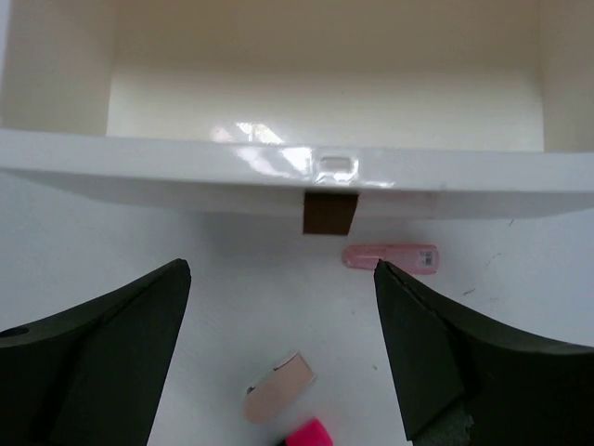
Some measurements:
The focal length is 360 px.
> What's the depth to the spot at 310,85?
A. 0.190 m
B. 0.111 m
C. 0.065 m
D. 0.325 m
A
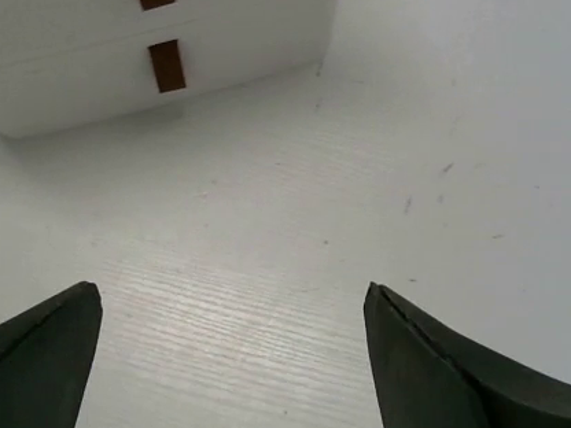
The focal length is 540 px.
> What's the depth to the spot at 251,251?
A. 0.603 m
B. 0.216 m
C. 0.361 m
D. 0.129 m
C
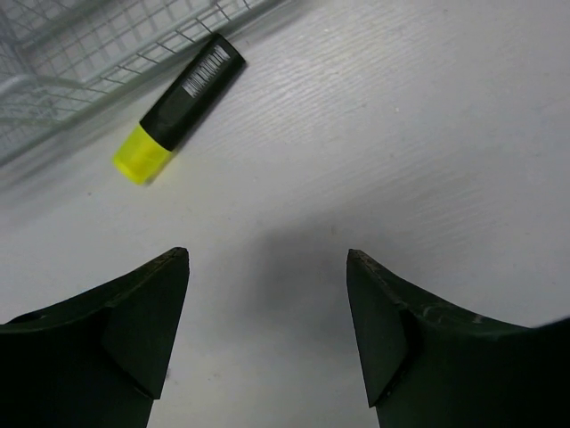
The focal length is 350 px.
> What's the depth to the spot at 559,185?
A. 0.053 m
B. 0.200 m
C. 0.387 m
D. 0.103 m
B
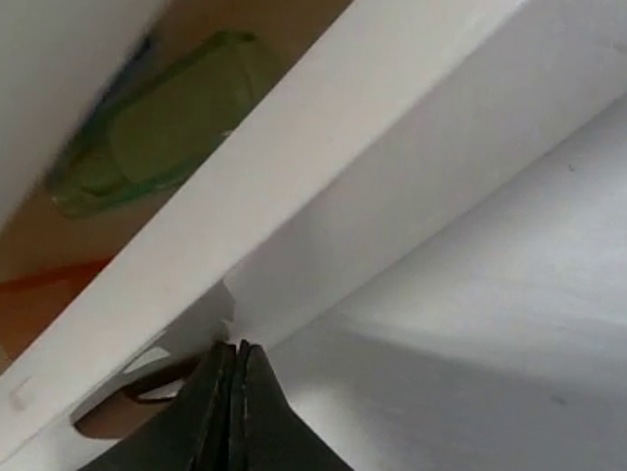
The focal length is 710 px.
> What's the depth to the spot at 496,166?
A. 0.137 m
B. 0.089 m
A
